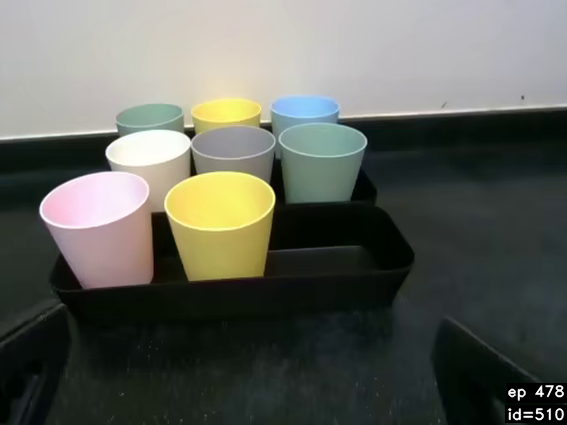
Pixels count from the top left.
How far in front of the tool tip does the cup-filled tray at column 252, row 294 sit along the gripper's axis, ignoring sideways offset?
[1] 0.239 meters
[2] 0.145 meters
2
